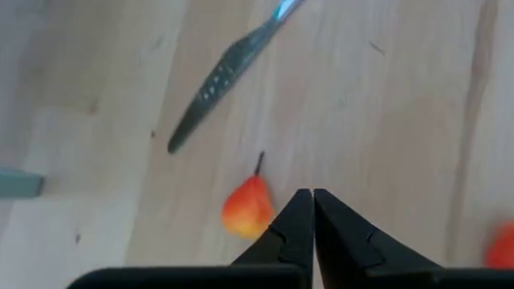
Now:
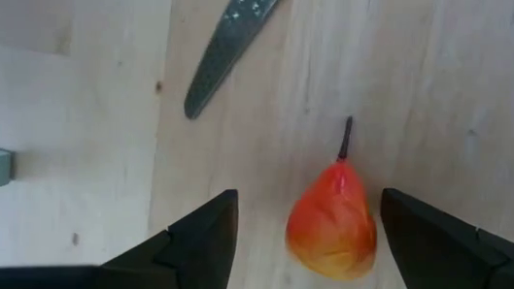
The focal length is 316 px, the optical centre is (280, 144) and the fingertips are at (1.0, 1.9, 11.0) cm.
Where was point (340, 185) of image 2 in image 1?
[253, 187]
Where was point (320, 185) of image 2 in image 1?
[242, 187]
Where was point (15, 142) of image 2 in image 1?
[46, 169]
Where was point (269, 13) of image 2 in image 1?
[221, 95]
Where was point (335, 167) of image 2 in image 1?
[252, 177]
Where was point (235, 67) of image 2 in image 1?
[201, 124]
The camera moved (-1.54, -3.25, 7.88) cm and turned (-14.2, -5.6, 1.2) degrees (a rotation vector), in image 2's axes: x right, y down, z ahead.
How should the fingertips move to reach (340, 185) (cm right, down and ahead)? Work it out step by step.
In image 1: (253, 187)
Lens distortion: small
Corrected for the turn = (253, 187) rotated by (14.2, 5.6, -1.2) degrees = (284, 108)
Disparity in y = 108 - 185 = -77 px
Pixels from centre = 108 - 144 = -36 px
Depth = (focal length × move down - pixels from centre × move ahead) / disparity = (316 × (-3.25) - (-36) × 7.88) / (-77) = (-1027 - (-283.68)) / (-77) = -743.32 / (-77) = 9.7 cm
Right of the camera = (x - centre x) × depth / focal length = (340 - 280) × 9.7 / 316 = 1.8 cm
Down from the camera = (y - centre y) × depth / focal length = (185 - 144) × 9.7 / 316 = 1.3 cm
From the fingertips = (right, down, depth) - fingertips = (1.8, 1.3, 9.7) - (1.0, 1.9, 11.0) = (0.8, -0.6, -1.3) cm
Would the fingertips close on that exact spot? maybe
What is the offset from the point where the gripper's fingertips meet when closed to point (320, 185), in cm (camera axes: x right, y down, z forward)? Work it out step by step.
In image 1: (242, 187)
Lens distortion: small
Corrected for the turn = (242, 187) rotated by (14.2, 5.6, -1.2) degrees = (273, 109)
Disparity in y = 109 - 185 = -76 px
Pixels from centre = 109 - 144 = -35 px
Depth = (focal length × move down - pixels from centre × move ahead) / disparity = (316 × (-3.25) - (-35) × 7.88) / (-76) = (-1027 - (-275.8)) / (-76) = -751.2 / (-76) = 9.9 cm
Right of the camera = (x - centre x) × depth / focal length = (320 - 280) × 9.9 / 316 = 1.3 cm
Down from the camera = (y - centre y) × depth / focal length = (185 - 144) × 9.9 / 316 = 1.3 cm
From the fingertips = (right, down, depth) - fingertips = (1.3, 1.3, 9.9) - (1.0, 1.9, 11.0) = (0.3, -0.6, -1.1) cm
Would the fingertips close on that exact spot? yes
